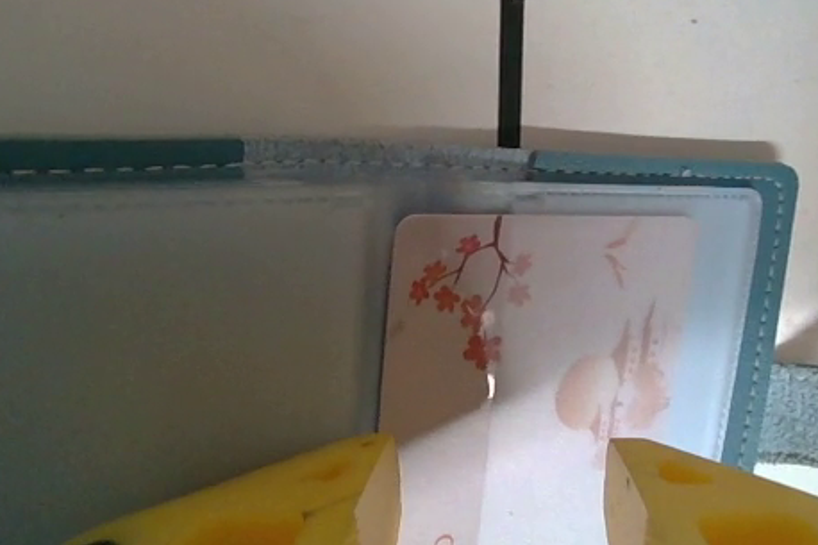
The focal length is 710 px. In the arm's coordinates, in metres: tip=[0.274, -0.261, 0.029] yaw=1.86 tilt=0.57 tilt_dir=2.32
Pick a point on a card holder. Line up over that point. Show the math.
Card holder: pixel (156, 311)
Where the gripper would land: (452, 421)
Error right in the picture ≈ -0.038 m
Error up in the picture ≈ 0.023 m
Picture right, in the arm's axes = (cos(yaw), sin(yaw)) = (cos(1.86), sin(1.86)) = (-0.285, 0.958)
Picture up, in the arm's axes = (-sin(yaw), cos(yaw)) = (-0.958, -0.285)
Move = error right × picture right + error up × picture up = -0.038 × (-0.285, 0.958) + 0.023 × (-0.958, -0.285) = (-0.011, -0.043) m
New position = tip + move = (0.274, -0.261) + (-0.011, -0.043) = (0.263, -0.304) m
Distance to move = √((-0.011)² + (-0.043)²) = 0.044 m
Already lined up (within 0.02 m)? 0.044 ≥ 0.02, so no
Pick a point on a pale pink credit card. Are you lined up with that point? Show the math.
Pale pink credit card: pixel (536, 326)
Where the gripper would land: (452, 421)
Error right in the picture ≈ 0.014 m
Error up in the picture ≈ 0.012 m
Picture right, in the arm's axes = (cos(yaw), sin(yaw)) = (cos(1.86), sin(1.86)) = (-0.285, 0.958)
Picture up, in the arm's axes = (-sin(yaw), cos(yaw)) = (-0.958, -0.285)
Move = error right × picture right + error up × picture up = 0.014 × (-0.285, 0.958) + 0.012 × (-0.958, -0.285) = (-0.015, 0.010) m
New position = tip + move = (0.274, -0.261) + (-0.015, 0.010) = (0.259, -0.251) m
Distance to move = √((-0.015)² + 0.010²) = 0.018 m
Lined up (within 0.02 m)? 0.018 < 0.02, so yes
